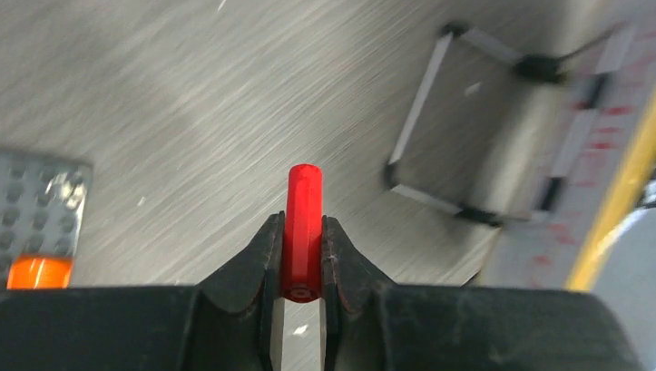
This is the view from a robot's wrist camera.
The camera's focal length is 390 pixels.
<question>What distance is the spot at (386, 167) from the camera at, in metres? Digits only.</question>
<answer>0.358</answer>
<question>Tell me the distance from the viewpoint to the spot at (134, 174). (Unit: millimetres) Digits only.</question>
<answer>268</answer>
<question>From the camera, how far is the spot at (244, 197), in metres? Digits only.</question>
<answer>0.308</answer>
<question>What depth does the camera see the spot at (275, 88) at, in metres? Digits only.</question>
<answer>0.295</answer>
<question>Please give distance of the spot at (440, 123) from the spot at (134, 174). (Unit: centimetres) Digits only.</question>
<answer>26.8</answer>
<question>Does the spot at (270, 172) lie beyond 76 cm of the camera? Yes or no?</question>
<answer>no</answer>
